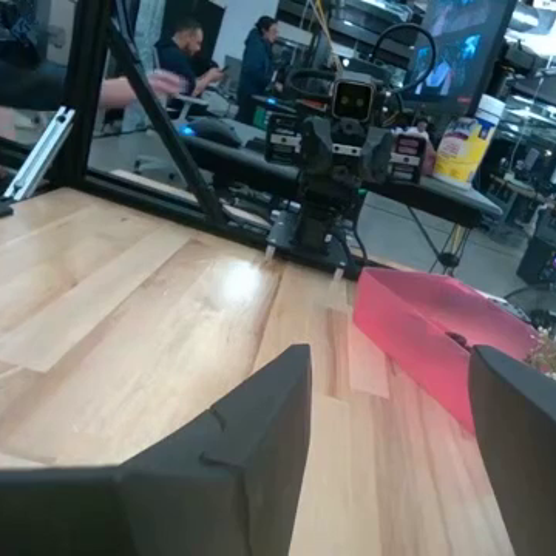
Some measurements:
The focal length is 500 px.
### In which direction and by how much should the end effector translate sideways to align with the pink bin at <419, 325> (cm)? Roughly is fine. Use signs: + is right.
+6

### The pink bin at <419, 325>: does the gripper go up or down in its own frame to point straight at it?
down

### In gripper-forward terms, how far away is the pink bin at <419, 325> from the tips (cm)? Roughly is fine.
39

